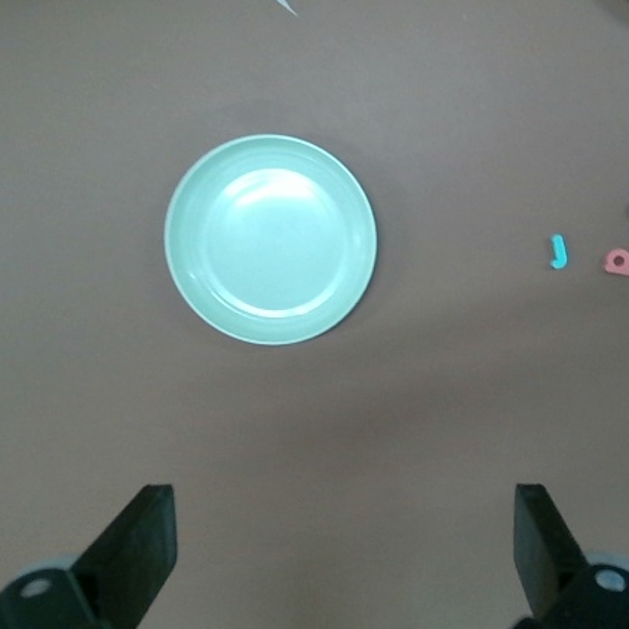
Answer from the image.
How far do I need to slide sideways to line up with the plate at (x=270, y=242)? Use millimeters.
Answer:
Left by 100 mm
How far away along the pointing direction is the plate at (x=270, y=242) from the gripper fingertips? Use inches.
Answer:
15.9 in
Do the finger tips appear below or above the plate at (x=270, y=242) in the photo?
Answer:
Below
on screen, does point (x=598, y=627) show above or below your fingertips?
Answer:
Below
